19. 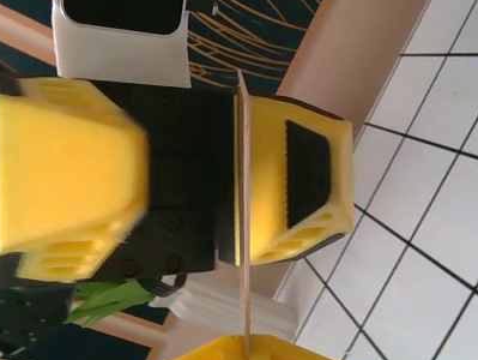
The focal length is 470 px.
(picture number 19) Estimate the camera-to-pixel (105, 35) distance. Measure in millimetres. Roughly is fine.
163
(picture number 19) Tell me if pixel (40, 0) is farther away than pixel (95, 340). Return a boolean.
false
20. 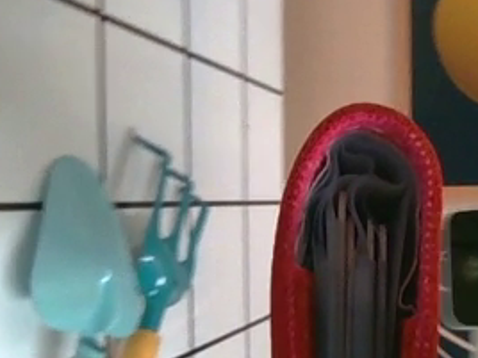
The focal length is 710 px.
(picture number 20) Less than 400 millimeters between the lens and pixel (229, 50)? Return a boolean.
false
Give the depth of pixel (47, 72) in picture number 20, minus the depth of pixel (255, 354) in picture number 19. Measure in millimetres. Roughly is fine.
270
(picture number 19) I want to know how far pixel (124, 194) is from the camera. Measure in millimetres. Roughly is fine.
93
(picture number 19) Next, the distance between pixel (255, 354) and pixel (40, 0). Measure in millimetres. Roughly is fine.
642
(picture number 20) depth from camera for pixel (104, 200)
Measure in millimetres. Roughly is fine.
375
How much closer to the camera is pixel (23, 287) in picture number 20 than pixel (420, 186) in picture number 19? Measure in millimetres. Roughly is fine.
157
